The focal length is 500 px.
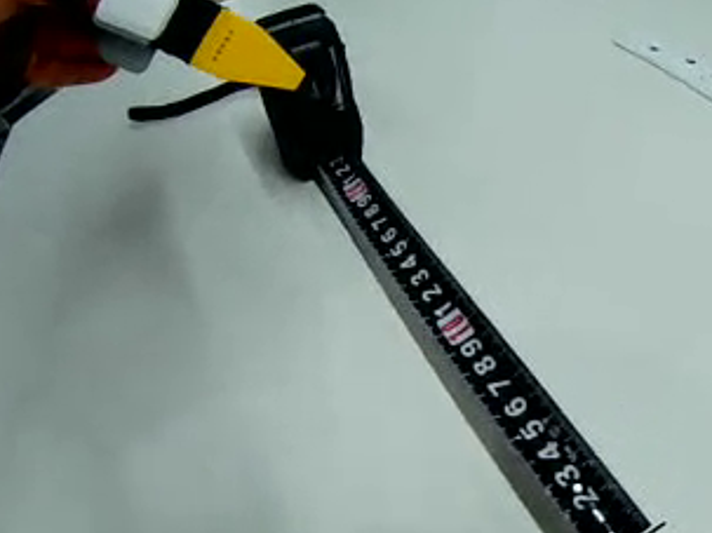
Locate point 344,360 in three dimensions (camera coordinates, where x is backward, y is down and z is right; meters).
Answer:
(-0.199, 0.037, -0.005)

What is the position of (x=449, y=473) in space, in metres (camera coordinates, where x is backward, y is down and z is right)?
(-0.160, 0.072, 0.031)

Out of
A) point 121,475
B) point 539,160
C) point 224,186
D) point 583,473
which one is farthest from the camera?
point 224,186

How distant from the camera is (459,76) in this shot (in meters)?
0.34

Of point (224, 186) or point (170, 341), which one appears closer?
point (170, 341)

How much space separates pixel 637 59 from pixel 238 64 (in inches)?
12.42

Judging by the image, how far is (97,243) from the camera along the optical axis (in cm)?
29.4

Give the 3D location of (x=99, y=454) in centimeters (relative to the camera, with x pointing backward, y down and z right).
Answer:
(-19.6, 7.6, -12.3)

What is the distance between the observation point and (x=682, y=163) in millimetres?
245

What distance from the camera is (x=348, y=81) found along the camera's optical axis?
252 millimetres

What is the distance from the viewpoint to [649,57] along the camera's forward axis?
1.112ft

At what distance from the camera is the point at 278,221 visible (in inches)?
10.36

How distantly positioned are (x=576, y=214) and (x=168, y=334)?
208mm

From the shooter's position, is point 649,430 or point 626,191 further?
point 626,191

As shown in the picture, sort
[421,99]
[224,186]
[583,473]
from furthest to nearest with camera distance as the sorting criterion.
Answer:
1. [421,99]
2. [224,186]
3. [583,473]

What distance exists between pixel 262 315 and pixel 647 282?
0.17m

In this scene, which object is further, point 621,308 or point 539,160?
point 539,160

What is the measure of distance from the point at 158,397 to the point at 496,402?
0.15 meters

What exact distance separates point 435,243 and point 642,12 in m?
0.41

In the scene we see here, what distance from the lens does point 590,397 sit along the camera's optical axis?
166 millimetres

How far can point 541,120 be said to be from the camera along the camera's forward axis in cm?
28.6

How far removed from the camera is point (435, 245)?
23.0 cm

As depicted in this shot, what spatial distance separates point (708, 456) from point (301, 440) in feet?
0.51
